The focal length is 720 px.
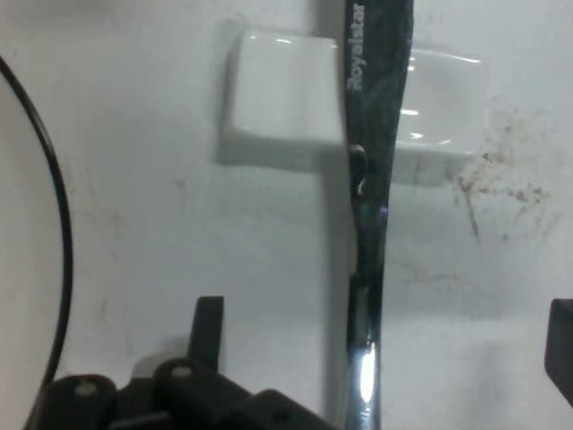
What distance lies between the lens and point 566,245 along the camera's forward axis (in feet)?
0.72

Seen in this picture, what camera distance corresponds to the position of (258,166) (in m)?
0.21

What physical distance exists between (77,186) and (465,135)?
0.11 metres

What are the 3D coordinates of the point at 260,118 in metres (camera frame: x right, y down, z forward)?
(-0.007, -0.027, 0.198)

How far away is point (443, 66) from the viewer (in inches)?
7.97

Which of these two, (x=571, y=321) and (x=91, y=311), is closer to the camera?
(x=571, y=321)

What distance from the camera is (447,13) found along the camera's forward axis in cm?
21.8

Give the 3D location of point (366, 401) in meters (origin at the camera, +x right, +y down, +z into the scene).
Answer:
(0.023, 0.053, 0.209)

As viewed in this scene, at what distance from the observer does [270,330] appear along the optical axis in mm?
211

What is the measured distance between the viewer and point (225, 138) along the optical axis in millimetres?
210

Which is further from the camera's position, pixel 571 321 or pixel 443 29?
pixel 443 29

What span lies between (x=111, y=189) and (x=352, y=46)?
0.08 m

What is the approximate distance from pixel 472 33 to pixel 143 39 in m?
0.10

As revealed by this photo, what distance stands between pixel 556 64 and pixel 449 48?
0.106 feet

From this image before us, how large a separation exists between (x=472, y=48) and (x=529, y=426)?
0.11 meters

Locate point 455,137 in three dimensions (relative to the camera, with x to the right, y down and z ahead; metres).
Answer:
(0.047, -0.022, 0.203)

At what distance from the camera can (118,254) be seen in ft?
0.68

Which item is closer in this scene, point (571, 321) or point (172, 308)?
point (571, 321)

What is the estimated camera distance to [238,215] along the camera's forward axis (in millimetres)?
212

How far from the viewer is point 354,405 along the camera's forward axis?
0.21 m

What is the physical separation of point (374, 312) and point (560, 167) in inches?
2.78
